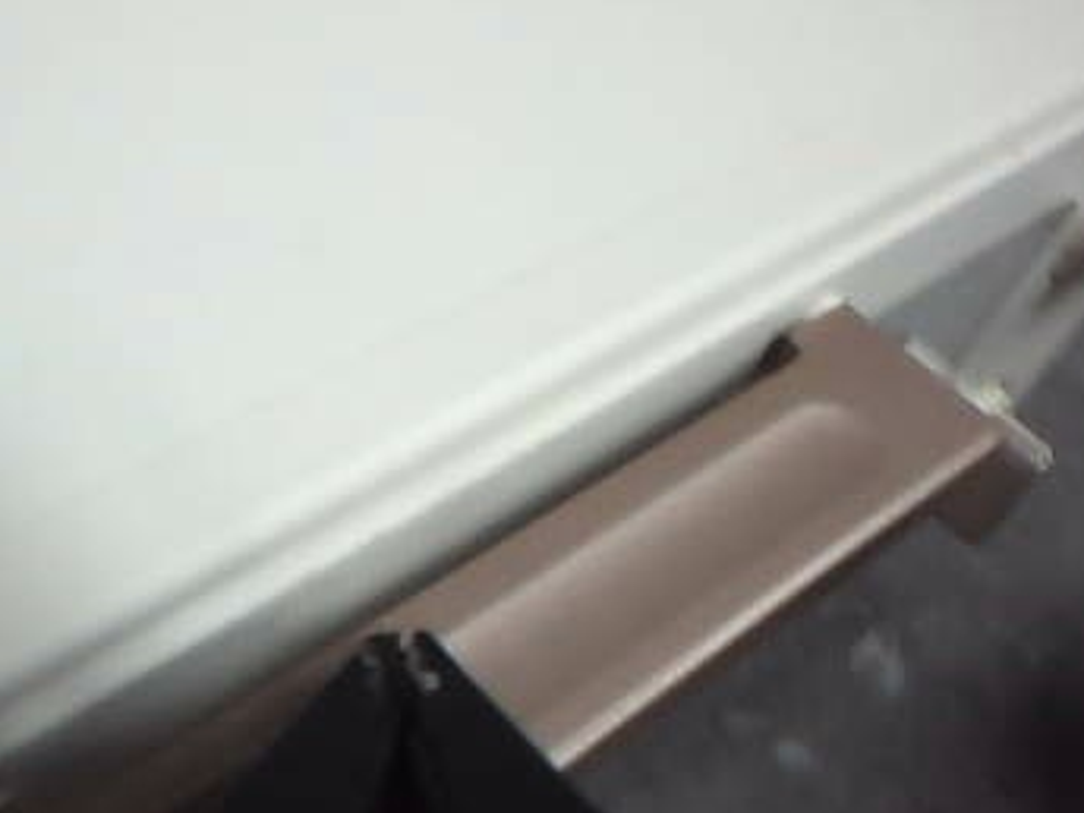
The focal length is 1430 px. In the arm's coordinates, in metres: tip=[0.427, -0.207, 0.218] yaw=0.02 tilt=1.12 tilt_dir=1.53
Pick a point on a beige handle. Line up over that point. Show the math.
Beige handle: pixel (581, 616)
Where the gripper would land: (410, 740)
Offset right in the picture ≈ 0.019 m
Offset up in the picture ≈ 0.024 m
Picture right, in the arm's axes = (cos(yaw), sin(yaw)) = (cos(0.02), sin(0.02)) = (1.000, 0.020)
Picture up, in the arm's axes = (-sin(yaw), cos(yaw)) = (-0.020, 1.000)
Move = offset right * picture right + offset up * picture up = 0.019 * (1.000, 0.020) + 0.024 * (-0.020, 1.000) = (0.019, 0.024) m
New position = tip + move = (0.427, -0.207) + (0.019, 0.024) = (0.446, -0.183) m
Length of the move = sqrt(0.019^2 + 0.024^2) = 0.031 m
Lined up already (within 0.02 m)? 0.031 >= 0.02, so no
